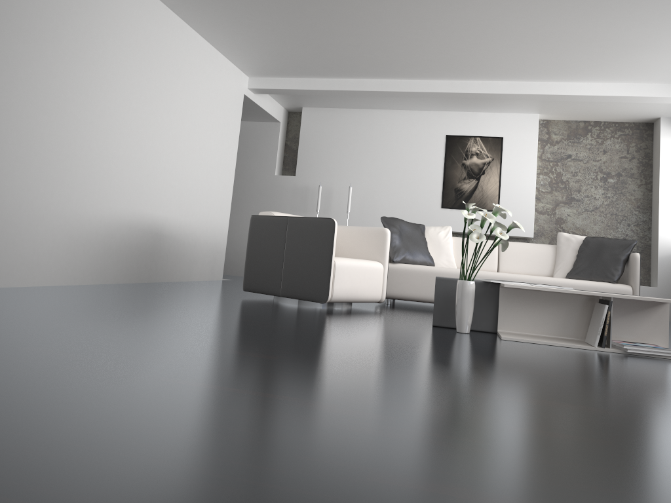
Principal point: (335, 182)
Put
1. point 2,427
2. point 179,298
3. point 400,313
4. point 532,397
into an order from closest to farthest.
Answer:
point 2,427, point 532,397, point 179,298, point 400,313

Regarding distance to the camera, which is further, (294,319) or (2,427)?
(294,319)

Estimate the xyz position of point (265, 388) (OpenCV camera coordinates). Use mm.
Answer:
(-193, 565, 1578)

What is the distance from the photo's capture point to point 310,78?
6979 mm

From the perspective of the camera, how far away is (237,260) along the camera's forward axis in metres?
8.25

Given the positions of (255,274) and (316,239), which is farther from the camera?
(255,274)

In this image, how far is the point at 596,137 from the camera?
7.65m

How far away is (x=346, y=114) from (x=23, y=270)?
5174 millimetres

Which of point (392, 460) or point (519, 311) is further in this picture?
point (519, 311)

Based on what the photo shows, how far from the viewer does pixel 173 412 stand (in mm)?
1276

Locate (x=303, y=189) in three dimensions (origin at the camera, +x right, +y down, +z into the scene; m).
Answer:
(-0.45, 0.10, 8.18)

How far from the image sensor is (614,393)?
1.97 meters

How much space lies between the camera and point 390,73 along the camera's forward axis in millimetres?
6515

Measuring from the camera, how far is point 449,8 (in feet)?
15.7

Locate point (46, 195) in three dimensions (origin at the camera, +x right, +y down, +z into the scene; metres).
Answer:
(-1.97, 0.09, 3.93)

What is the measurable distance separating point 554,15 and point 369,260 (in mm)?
2507

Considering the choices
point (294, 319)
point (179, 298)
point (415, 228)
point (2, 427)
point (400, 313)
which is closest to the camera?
point (2, 427)

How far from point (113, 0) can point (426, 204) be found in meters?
4.71

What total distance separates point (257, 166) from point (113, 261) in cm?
386

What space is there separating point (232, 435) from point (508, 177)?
22.6 feet

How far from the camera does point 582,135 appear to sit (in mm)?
7690

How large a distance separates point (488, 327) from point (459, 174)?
427 cm

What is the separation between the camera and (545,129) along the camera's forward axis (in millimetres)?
7812
